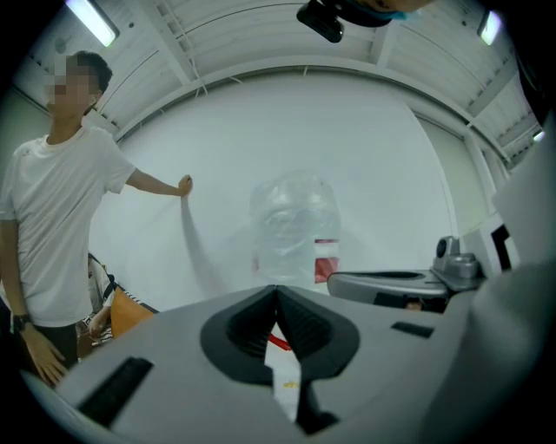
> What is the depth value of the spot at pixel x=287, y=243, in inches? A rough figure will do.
11
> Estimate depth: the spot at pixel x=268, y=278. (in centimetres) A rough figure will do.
29
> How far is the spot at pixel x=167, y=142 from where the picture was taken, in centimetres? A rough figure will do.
89
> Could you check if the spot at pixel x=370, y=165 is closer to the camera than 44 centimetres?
Nope.
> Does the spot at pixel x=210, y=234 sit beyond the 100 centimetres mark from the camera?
Nope.
